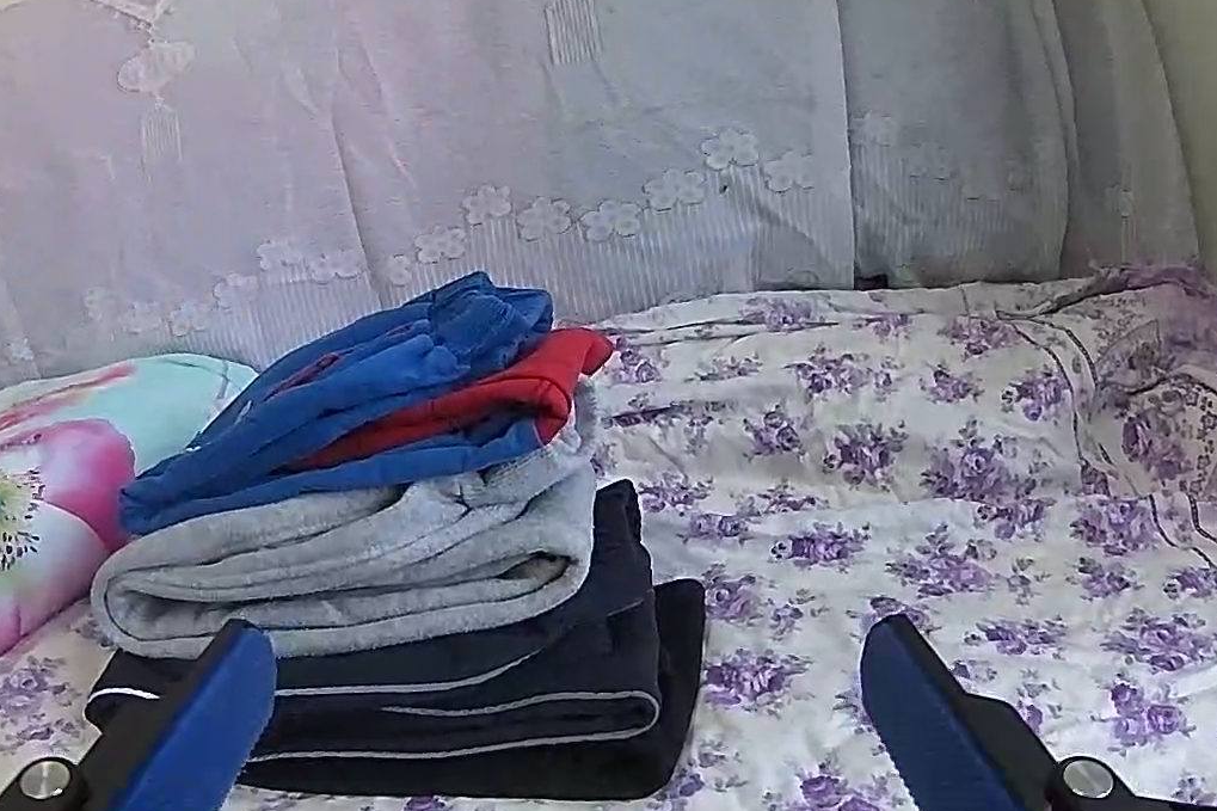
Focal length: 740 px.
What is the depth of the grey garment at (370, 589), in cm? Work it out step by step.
Actual size ≈ 6.7 cm
Endpoints: (337, 492), (389, 644)
Size in the image = √((389 - 337)² + (644 - 492)²) = 161 px
Distance = focal length · actual size / size in the image = 740 · 6.7 / 161 = 30.8 cm
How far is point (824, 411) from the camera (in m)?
0.55
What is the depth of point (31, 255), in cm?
68.3
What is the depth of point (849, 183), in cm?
61.3
